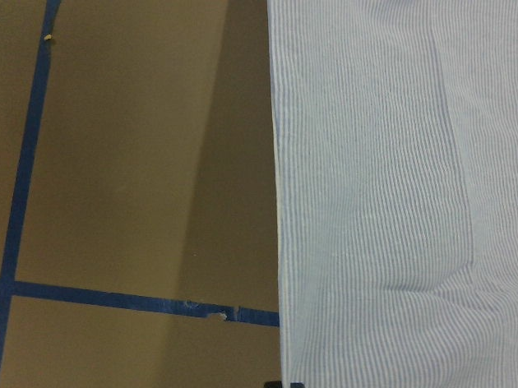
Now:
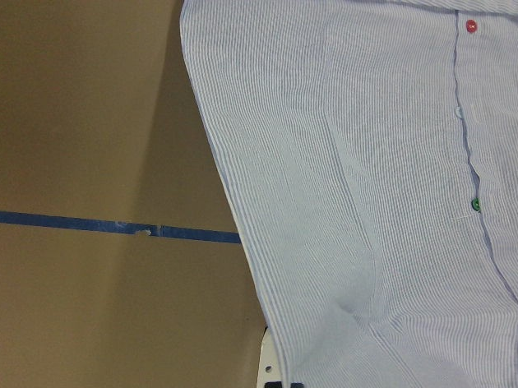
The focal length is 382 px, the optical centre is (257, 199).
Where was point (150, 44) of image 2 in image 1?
[233, 90]
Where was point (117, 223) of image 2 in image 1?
[187, 303]
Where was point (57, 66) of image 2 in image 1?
[128, 116]
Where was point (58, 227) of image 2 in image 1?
[116, 306]
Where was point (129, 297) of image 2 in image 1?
out of view
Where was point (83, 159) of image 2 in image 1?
[150, 223]
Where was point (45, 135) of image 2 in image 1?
[110, 195]
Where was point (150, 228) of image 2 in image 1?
[225, 310]
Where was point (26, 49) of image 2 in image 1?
[97, 99]
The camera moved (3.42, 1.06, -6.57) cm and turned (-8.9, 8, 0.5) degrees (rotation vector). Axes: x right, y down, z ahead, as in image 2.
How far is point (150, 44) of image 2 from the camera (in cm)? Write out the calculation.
Match in image 1: (233, 90)
Lens distortion: small
With the camera's turn undone = (233, 90) rotated by (8.9, -8, -0.5) degrees = (174, 20)
Parallax in x = 174 - 150 = 24 px
Pixels from centre = 174 - 257 = -83 px
Depth = (focal length * move right - pixels from centre * move ahead) / parallax = (382 * 3.42 - (-83) * (-6.57)) / 24 = (1306.44 - 545.31) / 24 = 761.13 / 24 = 31.7 cm
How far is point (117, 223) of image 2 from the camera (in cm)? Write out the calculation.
Match in image 1: (187, 303)
Lens distortion: small
With the camera's turn undone = (187, 303) rotated by (8.9, -8, -0.5) degrees = (134, 245)
Parallax in y = 245 - 223 = 22 px
Pixels from centre = 245 - 199 = 46 px
Depth = (focal length * move down - pixels from centre * move ahead) / parallax = (382 * 1.06 - 46 * (-6.57)) / 22 = (404.92 - (-302.22)) / 22 = 707.14 / 22 = 32.1 cm
